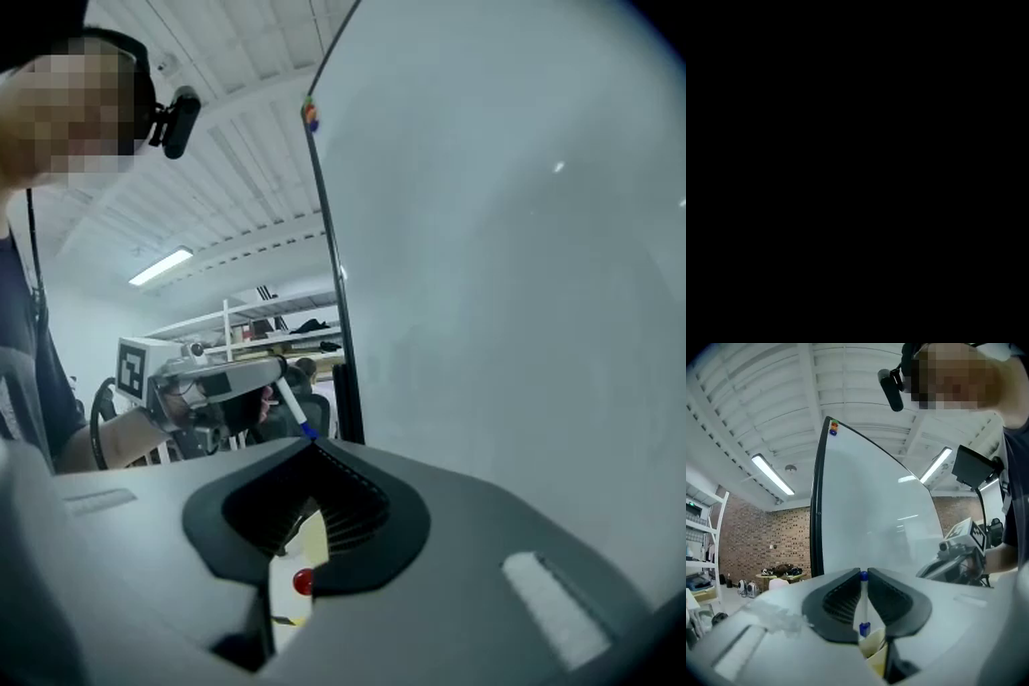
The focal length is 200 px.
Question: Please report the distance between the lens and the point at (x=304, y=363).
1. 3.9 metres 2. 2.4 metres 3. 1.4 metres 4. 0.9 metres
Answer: 3. 1.4 metres

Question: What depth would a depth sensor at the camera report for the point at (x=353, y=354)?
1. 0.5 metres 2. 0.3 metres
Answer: 2. 0.3 metres

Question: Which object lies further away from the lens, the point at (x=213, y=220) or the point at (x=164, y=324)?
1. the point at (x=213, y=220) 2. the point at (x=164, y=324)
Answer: 2. the point at (x=164, y=324)

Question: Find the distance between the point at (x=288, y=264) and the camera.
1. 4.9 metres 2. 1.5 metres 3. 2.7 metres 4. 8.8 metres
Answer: 3. 2.7 metres

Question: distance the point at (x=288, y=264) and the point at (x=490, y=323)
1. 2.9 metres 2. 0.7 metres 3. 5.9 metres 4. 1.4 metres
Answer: 1. 2.9 metres

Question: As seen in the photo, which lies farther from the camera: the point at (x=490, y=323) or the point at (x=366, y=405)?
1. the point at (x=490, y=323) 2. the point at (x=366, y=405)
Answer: 2. the point at (x=366, y=405)

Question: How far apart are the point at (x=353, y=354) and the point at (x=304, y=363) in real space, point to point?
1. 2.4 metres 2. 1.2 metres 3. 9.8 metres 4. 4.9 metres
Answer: 2. 1.2 metres

